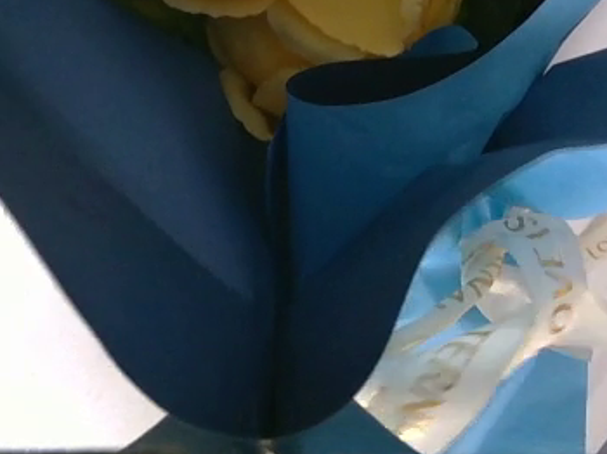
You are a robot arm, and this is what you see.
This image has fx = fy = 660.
Vertically in the image, from the yellow rose near (261, 49) to the ribbon near (526, 269): up or down?
A: down B: up
=> A
Imagine someone sliding the ribbon near (526, 269) over to the yellow rose near (261, 49). Right or left, in the image?
A: left B: right
=> A
To end up at the ribbon near (526, 269), does the yellow rose near (261, 49) have to move farther from the camera or closer to it?
A: closer B: farther
=> B
